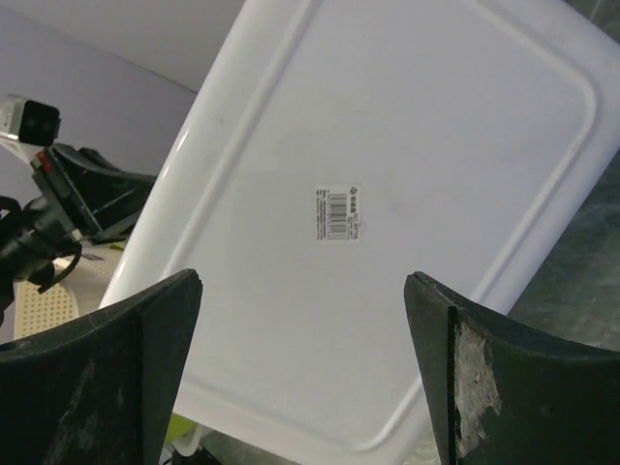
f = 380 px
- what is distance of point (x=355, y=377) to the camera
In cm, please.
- about 22.8 cm
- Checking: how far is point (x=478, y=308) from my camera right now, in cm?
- about 10.3 cm
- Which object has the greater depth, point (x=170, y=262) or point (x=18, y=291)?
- point (x=18, y=291)
